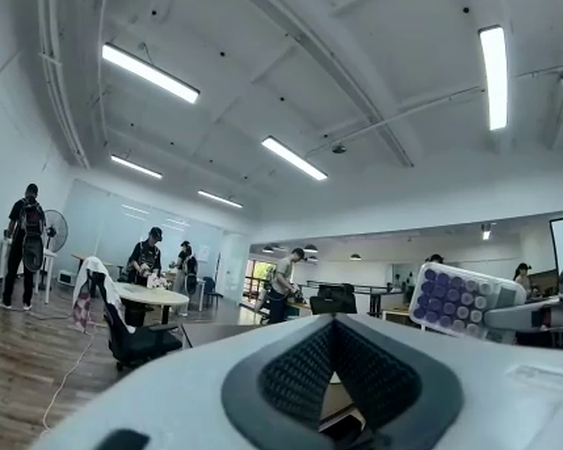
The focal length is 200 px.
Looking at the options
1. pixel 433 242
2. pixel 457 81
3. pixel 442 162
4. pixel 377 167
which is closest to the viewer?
pixel 457 81

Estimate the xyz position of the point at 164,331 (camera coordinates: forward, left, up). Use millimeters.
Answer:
(1482, 992, -858)

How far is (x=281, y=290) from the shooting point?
10.244 feet

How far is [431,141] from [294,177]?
345.4cm

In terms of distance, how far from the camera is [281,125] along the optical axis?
3385mm

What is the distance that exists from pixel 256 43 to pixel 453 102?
2662 mm

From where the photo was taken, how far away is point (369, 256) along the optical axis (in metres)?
5.716

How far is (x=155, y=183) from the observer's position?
5.287 metres

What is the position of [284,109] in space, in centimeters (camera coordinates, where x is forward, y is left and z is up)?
(298.5, 2.0, 188.3)

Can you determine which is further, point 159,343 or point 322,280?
point 322,280

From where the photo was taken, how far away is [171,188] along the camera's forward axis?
552.9 cm

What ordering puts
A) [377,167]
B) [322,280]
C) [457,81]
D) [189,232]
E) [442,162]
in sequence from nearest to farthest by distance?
[457,81], [442,162], [377,167], [189,232], [322,280]

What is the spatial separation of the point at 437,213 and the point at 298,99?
9.487 feet

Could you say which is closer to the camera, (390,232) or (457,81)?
(457,81)

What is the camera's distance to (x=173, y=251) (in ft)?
18.214

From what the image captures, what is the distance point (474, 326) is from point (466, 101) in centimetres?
306.8

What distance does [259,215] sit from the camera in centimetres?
691.8

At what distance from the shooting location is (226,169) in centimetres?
552.0

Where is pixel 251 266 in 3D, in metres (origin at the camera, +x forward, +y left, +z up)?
(6.553, 1.010, -1.374)

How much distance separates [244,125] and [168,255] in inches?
162.51

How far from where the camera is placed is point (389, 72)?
173.4 centimetres

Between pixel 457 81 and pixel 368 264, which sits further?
pixel 368 264

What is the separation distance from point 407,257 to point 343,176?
3.113 m
